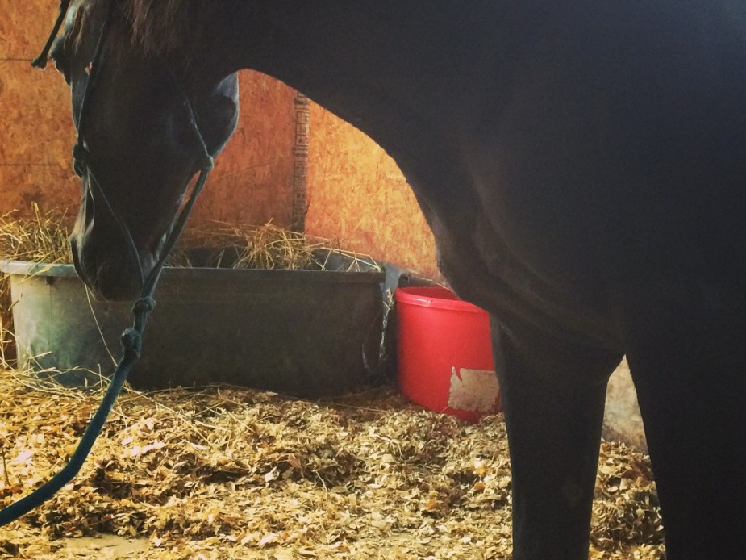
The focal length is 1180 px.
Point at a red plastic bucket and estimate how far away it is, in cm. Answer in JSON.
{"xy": [445, 353], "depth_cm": 326.3}
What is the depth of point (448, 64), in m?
1.513
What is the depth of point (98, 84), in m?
1.676
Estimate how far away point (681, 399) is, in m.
1.430
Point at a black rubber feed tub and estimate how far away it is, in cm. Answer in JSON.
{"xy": [206, 328], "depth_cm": 332.9}
